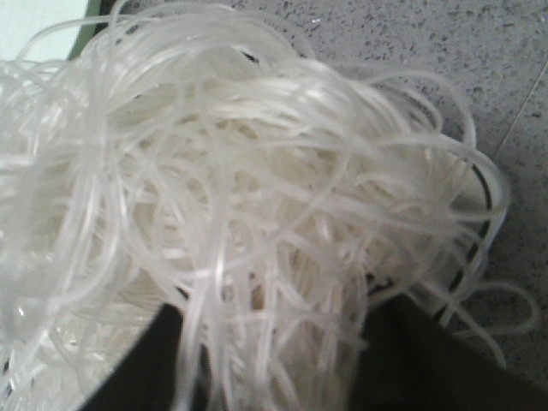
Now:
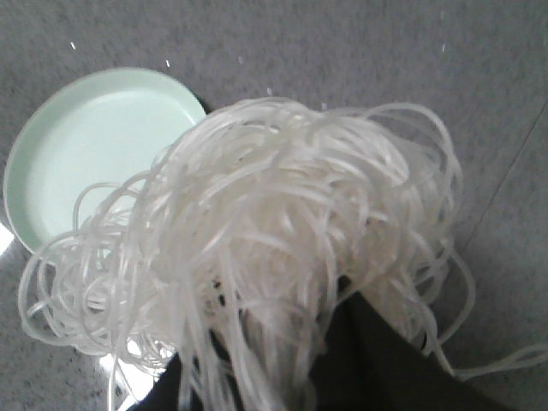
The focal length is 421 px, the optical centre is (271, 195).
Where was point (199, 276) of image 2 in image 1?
moved
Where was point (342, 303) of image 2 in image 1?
on the gripper
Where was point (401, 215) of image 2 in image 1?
moved
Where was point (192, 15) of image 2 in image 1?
out of view
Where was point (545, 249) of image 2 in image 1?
out of view
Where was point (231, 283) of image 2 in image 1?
moved
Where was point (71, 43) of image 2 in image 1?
out of view
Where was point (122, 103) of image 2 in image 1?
out of view
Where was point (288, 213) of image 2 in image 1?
moved
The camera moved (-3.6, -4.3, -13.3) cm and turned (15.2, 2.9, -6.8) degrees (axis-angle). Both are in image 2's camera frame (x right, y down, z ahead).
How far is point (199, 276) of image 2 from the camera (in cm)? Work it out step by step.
Same point in image 1: it moved, so can't triangulate
Depth by eye: about 9.8 cm
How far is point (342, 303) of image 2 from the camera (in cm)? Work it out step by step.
Same point in image 1: it moves with the camera, so can't triangulate
Depth by eye: about 9.5 cm
